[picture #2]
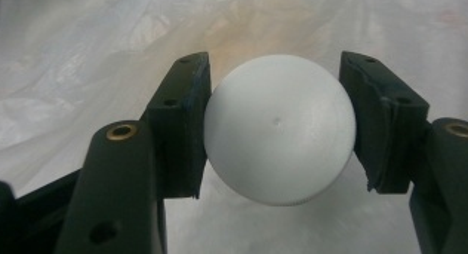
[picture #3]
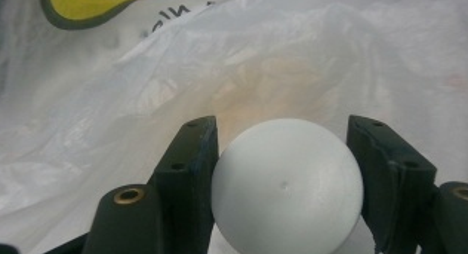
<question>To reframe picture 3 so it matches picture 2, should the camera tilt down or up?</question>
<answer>down</answer>
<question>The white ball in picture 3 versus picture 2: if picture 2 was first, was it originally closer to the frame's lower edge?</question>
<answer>no</answer>
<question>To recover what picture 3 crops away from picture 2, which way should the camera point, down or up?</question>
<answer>down</answer>
